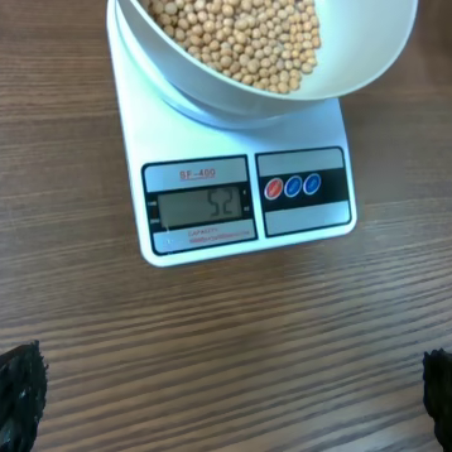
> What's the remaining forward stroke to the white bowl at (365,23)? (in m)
around 0.20 m
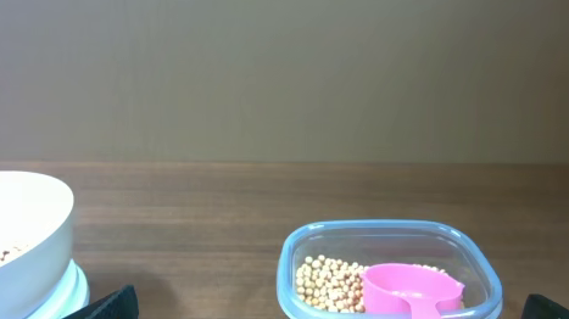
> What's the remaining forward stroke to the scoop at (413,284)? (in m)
around 0.18 m
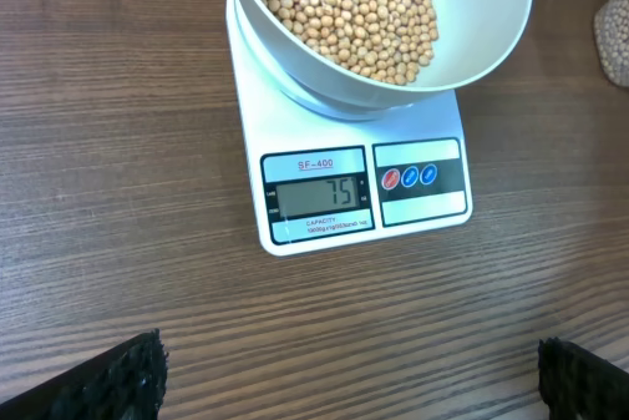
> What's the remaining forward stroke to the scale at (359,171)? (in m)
around 0.18 m
